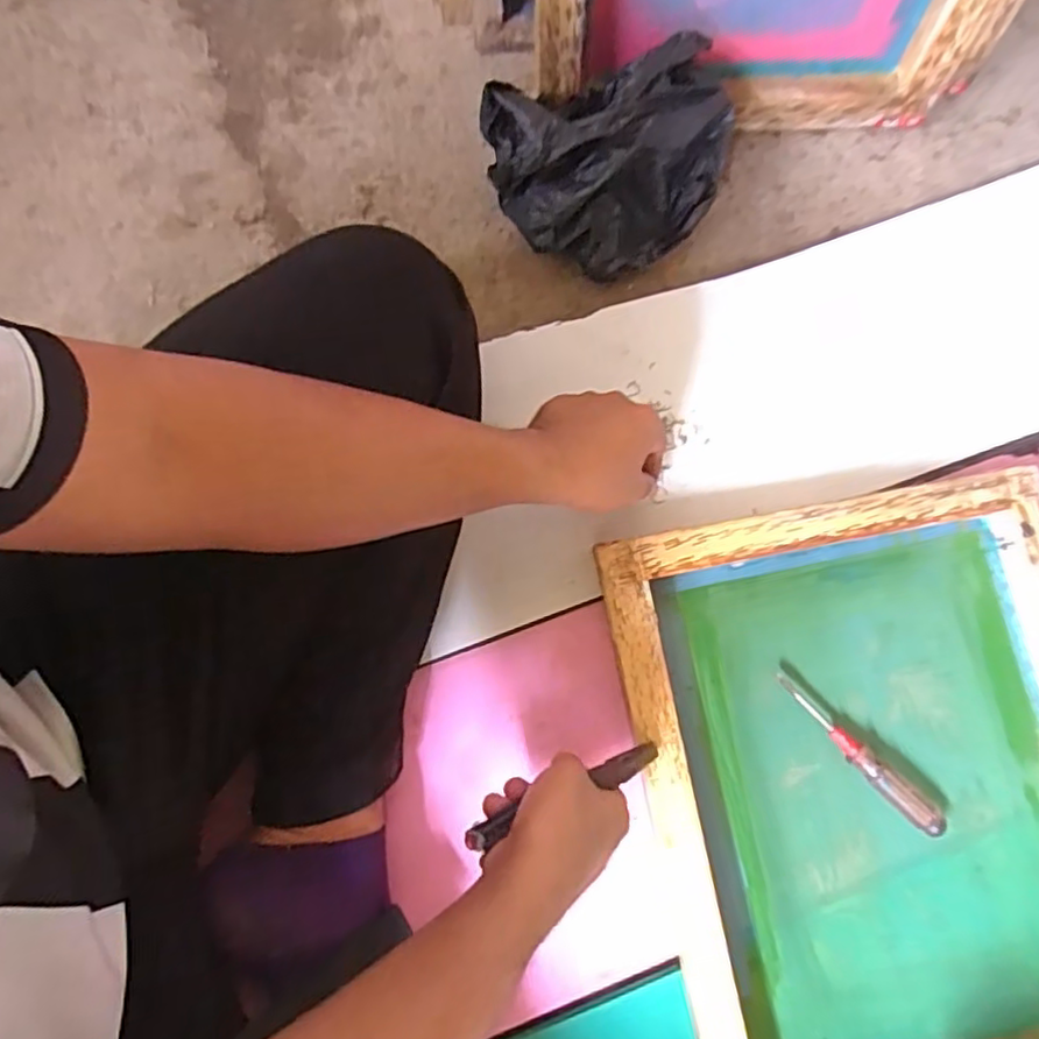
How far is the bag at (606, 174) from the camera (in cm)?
63.2
